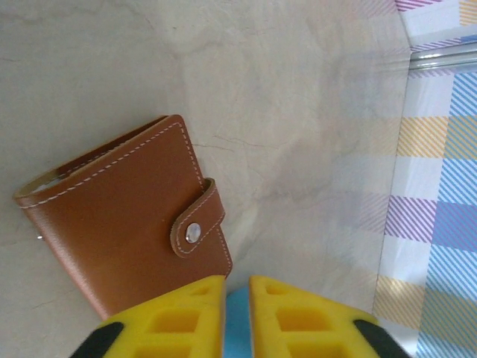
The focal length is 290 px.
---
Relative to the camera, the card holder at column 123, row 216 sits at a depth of 117 mm.
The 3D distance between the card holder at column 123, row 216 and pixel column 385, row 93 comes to 494 mm.
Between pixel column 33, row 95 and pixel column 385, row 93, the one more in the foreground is pixel column 33, row 95.
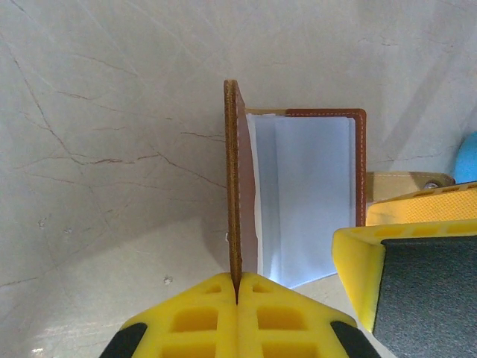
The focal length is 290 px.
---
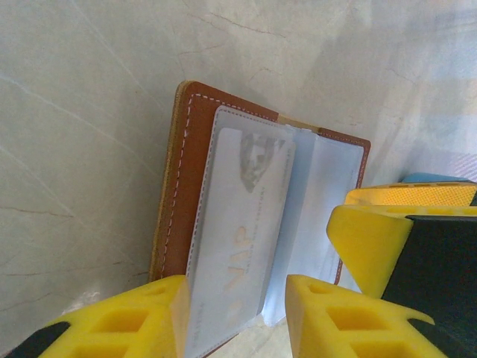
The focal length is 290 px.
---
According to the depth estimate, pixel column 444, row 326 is 94 mm from the camera.
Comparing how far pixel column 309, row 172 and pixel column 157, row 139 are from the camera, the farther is pixel column 309, row 172.
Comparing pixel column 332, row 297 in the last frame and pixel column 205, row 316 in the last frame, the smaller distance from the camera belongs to pixel column 332, row 297 in the last frame.
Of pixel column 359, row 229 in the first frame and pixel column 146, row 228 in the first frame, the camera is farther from pixel column 359, row 229 in the first frame.
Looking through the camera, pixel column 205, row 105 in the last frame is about 86 mm away.
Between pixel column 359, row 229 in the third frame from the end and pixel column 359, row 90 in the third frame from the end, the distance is 205 mm.
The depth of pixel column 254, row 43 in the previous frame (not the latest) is 155 mm.
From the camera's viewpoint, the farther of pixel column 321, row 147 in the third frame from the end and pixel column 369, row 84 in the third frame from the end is pixel column 369, row 84 in the third frame from the end.
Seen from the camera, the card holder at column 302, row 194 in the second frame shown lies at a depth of 169 mm.
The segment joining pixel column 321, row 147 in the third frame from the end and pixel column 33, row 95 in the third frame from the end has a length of 258 mm.
